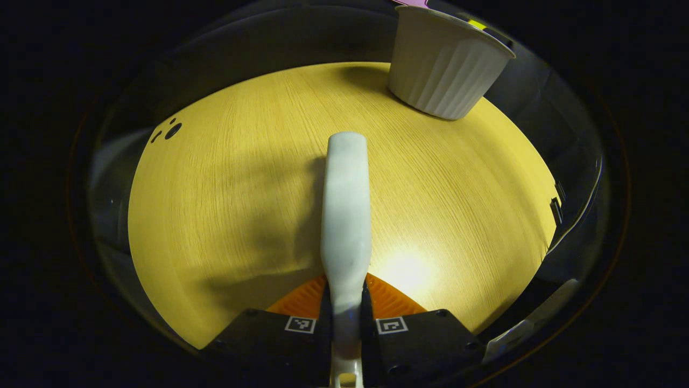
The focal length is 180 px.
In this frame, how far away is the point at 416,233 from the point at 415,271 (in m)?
0.04

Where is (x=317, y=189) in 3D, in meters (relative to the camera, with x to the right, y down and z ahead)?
(-0.026, -0.008, 0.168)

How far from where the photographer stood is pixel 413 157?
19.3 cm

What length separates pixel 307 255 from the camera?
14.4 cm

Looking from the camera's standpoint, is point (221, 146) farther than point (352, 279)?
Yes

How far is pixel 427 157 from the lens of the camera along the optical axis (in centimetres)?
19.7

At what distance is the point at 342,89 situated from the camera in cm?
24.0

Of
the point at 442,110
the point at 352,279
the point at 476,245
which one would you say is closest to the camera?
the point at 352,279

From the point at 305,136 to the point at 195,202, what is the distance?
16.1cm

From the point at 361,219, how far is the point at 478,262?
17.7 centimetres

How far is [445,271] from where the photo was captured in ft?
0.48

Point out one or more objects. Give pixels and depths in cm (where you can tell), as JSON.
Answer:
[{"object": "white ribbed garbage bin", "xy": [447, 64]}, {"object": "yellow wooden desktop", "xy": [226, 188], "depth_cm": 15.7}, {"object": "small white broom", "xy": [345, 204], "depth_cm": 11.4}]

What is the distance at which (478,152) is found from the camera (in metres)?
0.21

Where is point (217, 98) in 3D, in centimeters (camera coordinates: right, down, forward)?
(-25.7, -22.8, 22.2)

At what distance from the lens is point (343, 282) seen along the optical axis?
0.10 m

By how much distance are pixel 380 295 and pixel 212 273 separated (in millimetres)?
164

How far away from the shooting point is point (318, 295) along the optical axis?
0.326 feet

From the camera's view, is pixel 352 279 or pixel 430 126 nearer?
pixel 352 279
